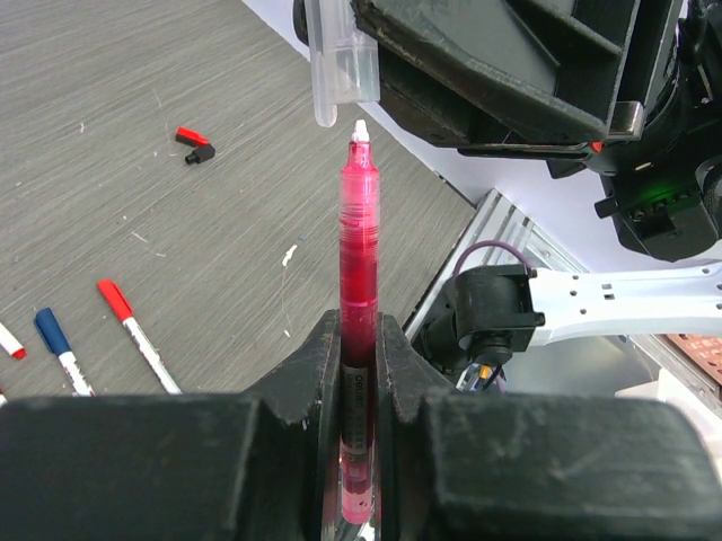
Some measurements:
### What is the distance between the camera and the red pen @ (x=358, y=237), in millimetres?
roughly 104 millimetres

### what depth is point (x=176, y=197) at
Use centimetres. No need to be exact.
roughly 46 centimetres

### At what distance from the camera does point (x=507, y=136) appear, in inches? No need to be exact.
roughly 5 inches

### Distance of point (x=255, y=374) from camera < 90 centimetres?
yes

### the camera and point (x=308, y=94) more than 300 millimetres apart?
yes

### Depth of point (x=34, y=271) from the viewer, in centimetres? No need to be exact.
roughly 37 centimetres

